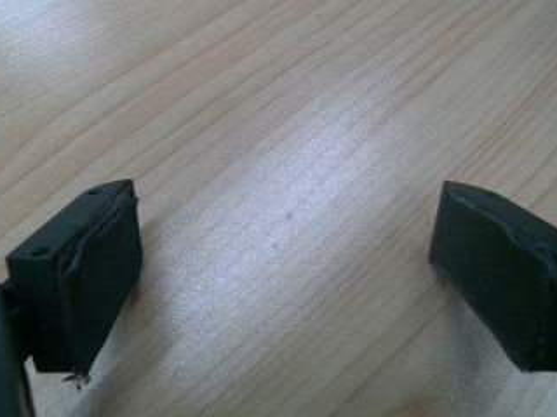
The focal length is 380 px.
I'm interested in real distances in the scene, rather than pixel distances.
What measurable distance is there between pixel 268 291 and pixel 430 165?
64 millimetres

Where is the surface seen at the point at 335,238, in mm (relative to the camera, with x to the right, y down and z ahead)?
(16, 9, 107)

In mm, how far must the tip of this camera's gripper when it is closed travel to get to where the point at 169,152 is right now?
44

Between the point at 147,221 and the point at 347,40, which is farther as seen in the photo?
the point at 347,40

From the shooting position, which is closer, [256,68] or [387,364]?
[387,364]

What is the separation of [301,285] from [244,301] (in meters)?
0.016

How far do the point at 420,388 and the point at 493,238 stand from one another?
0.045 m

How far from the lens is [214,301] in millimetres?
98

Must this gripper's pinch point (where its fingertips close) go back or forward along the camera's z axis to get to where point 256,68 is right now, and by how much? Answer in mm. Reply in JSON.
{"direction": "forward", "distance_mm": 20}

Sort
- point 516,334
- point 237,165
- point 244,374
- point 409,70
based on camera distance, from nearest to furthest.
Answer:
point 516,334 → point 244,374 → point 237,165 → point 409,70

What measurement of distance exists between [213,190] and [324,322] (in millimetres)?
49

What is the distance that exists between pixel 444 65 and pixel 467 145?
3.4cm

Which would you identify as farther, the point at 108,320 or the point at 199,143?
the point at 199,143

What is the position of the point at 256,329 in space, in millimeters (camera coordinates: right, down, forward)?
(-6, 31, 96)

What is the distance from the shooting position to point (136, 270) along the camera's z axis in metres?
0.098

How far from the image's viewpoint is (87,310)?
0.223ft

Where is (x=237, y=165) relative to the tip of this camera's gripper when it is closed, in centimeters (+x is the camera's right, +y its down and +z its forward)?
(-1.8, -1.5, 0.4)

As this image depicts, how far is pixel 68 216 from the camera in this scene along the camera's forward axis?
71 mm

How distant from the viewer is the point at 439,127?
12.5cm

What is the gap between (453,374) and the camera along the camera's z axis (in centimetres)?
9.4

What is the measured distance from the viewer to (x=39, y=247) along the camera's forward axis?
61 mm

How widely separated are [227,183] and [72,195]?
0.046 m

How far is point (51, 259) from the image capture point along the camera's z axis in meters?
0.059

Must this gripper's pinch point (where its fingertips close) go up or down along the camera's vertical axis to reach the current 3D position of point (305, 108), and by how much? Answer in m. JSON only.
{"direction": "up", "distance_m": 0.035}

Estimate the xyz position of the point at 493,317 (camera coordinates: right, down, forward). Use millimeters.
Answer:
(40, 20, 71)

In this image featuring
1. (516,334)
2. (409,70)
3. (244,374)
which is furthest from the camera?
(409,70)

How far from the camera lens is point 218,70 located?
0.429 ft
